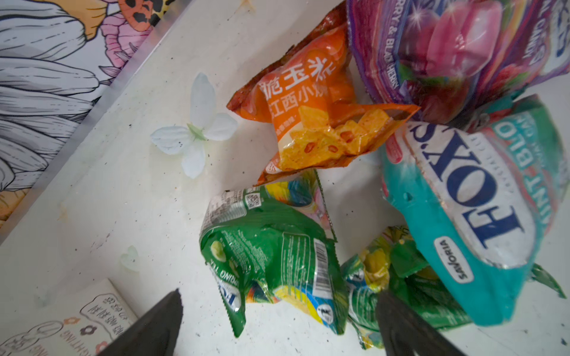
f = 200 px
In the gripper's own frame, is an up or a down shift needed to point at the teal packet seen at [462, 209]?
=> For pointing at the teal packet seen at [462, 209], the required vertical shift in the gripper's frame is up.
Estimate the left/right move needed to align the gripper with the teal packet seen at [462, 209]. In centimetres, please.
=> 10.1 centimetres right to line up with the teal packet seen at [462, 209].
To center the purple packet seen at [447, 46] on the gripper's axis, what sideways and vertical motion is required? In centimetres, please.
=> To center the purple packet seen at [447, 46] on the tool axis, the gripper moves 10.0 centimetres right and 10.5 centimetres up.
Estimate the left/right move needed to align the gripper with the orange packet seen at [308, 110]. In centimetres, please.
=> 2.1 centimetres right to line up with the orange packet seen at [308, 110].
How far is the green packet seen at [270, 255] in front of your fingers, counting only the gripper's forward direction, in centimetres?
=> It's 5.7 centimetres.
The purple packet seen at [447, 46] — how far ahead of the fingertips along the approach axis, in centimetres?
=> 7.7 centimetres more.
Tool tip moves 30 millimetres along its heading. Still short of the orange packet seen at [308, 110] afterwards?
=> yes
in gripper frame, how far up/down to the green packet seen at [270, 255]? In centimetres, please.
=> The up/down offset of the green packet seen at [270, 255] from the tool axis, in the gripper's own frame, is 2.7 centimetres down.
